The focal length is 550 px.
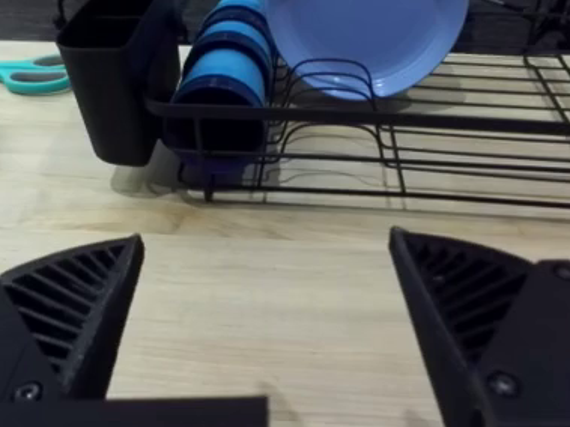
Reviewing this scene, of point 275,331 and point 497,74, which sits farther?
point 497,74

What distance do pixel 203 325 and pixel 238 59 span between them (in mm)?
207

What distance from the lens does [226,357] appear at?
0.330 metres

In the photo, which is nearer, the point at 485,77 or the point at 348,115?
the point at 348,115

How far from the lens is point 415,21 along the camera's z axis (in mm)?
500

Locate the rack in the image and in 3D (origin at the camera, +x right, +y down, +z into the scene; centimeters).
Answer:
(479, 124), at (12.2, -5.7, 35.2)

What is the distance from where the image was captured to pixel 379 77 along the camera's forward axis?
0.518 metres

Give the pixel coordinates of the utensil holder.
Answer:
(118, 63)

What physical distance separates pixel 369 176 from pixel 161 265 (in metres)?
0.187

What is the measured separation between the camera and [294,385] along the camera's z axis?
31.8cm

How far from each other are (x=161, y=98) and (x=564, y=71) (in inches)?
17.27

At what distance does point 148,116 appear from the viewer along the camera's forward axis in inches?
15.96

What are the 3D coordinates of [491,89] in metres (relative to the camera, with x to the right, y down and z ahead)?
(0.212, -0.128, 0.573)

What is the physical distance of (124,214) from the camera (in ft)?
1.377

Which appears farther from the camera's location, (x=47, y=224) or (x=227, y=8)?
(x=227, y=8)

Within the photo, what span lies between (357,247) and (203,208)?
12.1 cm

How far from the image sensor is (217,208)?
0.427 metres

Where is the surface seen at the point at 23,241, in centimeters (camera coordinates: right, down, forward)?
(-19.1, 2.0, 39.5)

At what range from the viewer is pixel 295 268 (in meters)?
0.384
